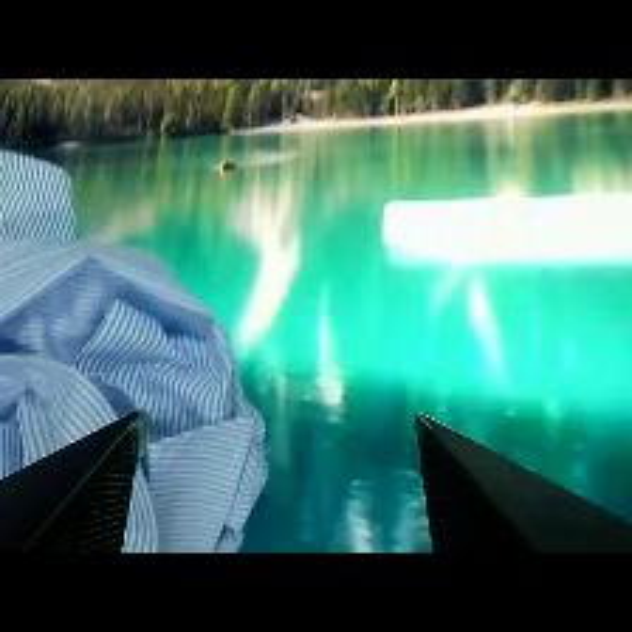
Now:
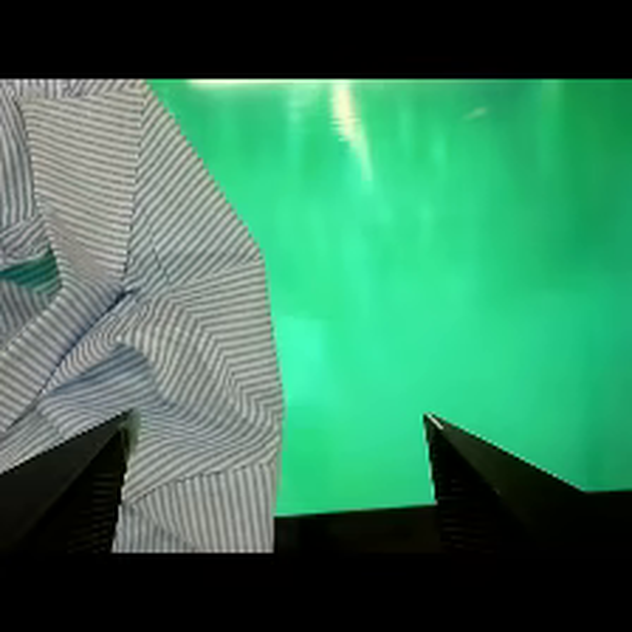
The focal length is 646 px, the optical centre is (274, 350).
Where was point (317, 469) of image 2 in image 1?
out of view
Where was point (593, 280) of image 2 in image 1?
out of view
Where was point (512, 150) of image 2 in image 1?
out of view
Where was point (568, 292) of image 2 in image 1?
out of view
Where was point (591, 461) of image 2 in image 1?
out of view
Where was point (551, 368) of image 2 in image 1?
out of view
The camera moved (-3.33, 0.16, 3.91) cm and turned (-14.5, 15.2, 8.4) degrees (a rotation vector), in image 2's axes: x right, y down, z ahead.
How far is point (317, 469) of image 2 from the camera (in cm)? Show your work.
In image 1: out of view, so can't triangulate
Depth ≈ 38.0 cm
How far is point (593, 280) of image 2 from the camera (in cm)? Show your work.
In image 1: out of view, so can't triangulate
Depth ≈ 36.8 cm
